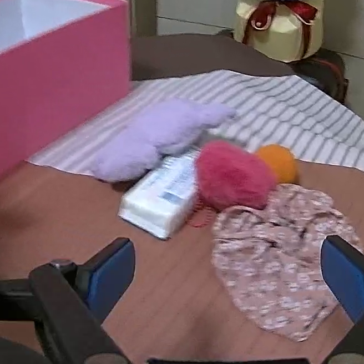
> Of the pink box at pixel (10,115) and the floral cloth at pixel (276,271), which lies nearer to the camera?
Weighing the pink box at pixel (10,115) against the floral cloth at pixel (276,271) for camera distance, the nearer is the floral cloth.
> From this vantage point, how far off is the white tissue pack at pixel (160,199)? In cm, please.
The estimated depth of the white tissue pack at pixel (160,199) from the camera is 28.9 centimetres.
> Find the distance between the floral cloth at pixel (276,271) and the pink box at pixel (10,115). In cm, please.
A string stretched from the floral cloth at pixel (276,271) to the pink box at pixel (10,115) would measure 24.3 centimetres.
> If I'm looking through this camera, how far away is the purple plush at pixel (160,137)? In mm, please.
The purple plush at pixel (160,137) lies at roughly 316 millimetres from the camera.
